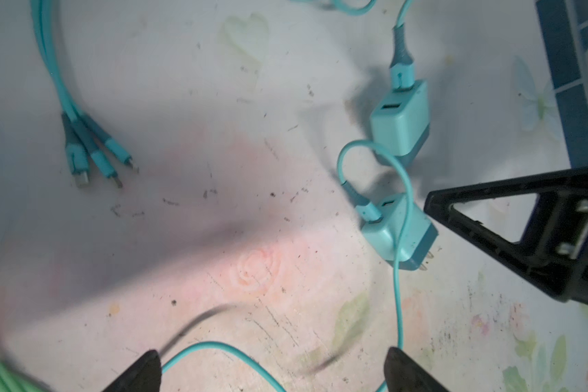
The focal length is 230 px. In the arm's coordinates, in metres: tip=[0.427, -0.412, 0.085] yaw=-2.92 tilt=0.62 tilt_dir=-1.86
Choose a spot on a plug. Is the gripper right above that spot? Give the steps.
Plug: pixel (381, 231)
Where the gripper would land: (235, 312)
Error right in the image ≈ 0.102 m
Error up in the image ≈ 0.053 m
Image right, in the arm's axes = (cos(yaw), sin(yaw)) = (cos(-2.92), sin(-2.92)) = (-0.976, -0.220)
Image up, in the arm's axes = (-sin(yaw), cos(yaw)) = (0.220, -0.976)
Move = error right · image right + error up · image up = 0.102 · (-0.976, -0.220) + 0.053 · (0.220, -0.976) = (-0.088, -0.074) m
Goal = tip + move = (0.427, -0.412) + (-0.088, -0.074) = (0.339, -0.486) m
Distance to move = √((-0.088)² + (-0.074)²) = 0.115 m
Lined up (within 0.02 m)? 0.115 ≥ 0.02, so no
